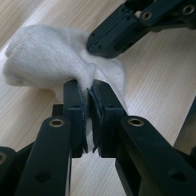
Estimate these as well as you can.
> Work out how far the cloth at pixel (54, 60) is from the camera's viewpoint. (Unit: millimetres)
approximately 86 mm
> Report the depth value at the surface at (41, 31). (Unit: millimetres)
approximately 88 mm
> Estimate depth: the surface at (47, 12). (Unit: millimetres)
approximately 159 mm
> Depth to the surface at (54, 73), please. (Unit: millimetres)
approximately 88 mm
> How far away from the viewer does the surface at (150, 87) sit? (Unit: millimetres)
approximately 174 mm
> From this vantage point, how far off is the surface at (55, 17)? (Unit: millimetres)
approximately 161 mm
